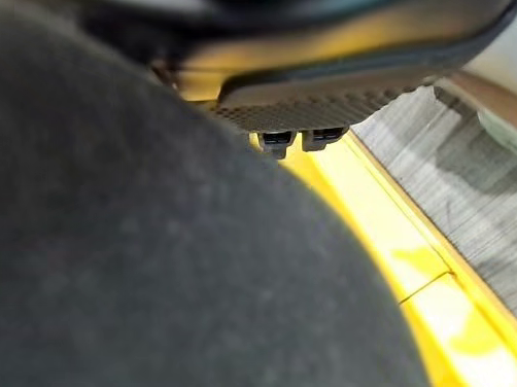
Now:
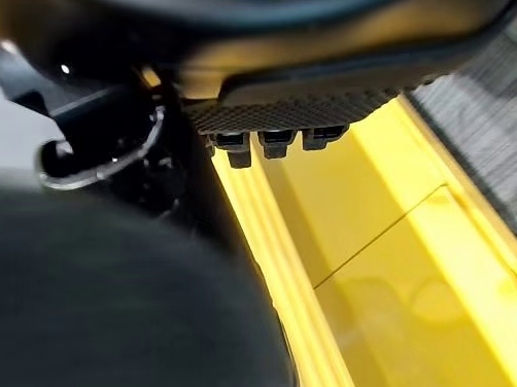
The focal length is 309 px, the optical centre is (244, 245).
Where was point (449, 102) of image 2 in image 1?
[436, 193]
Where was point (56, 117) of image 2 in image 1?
moved
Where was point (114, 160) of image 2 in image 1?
moved
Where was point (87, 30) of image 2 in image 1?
on the gripper
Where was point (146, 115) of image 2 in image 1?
moved
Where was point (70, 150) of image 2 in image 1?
moved
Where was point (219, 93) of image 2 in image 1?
on the gripper
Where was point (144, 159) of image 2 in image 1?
moved
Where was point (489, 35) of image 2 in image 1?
on the gripper
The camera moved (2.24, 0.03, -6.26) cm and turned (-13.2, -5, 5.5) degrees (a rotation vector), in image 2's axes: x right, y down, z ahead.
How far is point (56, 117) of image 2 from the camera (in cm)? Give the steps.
In image 1: it moved, so can't triangulate
Depth ~ 4.5 cm
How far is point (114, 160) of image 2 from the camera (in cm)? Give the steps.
In image 1: it moved, so can't triangulate
Depth ~ 4.9 cm
